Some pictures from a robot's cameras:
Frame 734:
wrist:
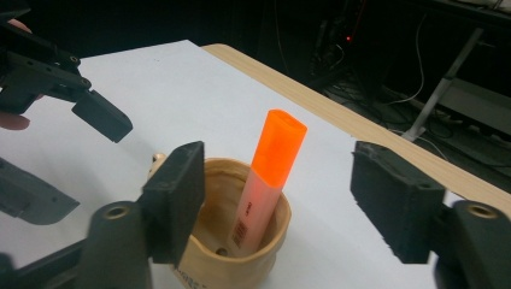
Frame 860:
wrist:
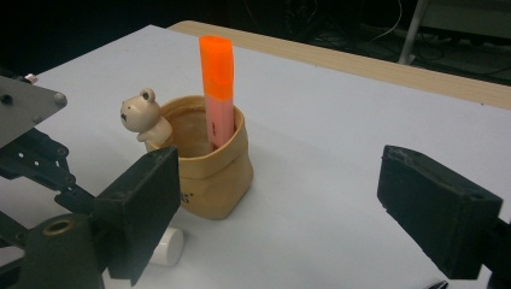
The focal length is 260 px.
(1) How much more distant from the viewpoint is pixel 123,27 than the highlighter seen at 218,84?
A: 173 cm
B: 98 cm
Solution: B: 98 cm
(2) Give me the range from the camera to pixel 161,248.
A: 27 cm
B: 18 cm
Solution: B: 18 cm
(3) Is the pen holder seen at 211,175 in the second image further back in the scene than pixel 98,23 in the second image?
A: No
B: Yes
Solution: A: No
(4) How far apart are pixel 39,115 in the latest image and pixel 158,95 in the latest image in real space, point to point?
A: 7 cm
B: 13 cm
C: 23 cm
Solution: C: 23 cm
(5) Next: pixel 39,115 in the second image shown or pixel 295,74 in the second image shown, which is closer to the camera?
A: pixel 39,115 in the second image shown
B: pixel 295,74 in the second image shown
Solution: A: pixel 39,115 in the second image shown
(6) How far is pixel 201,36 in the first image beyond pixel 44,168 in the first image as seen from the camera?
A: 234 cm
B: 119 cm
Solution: B: 119 cm
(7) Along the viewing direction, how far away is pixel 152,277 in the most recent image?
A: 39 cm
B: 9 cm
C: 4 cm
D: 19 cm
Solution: D: 19 cm
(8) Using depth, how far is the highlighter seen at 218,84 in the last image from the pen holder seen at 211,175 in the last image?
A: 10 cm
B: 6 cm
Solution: B: 6 cm
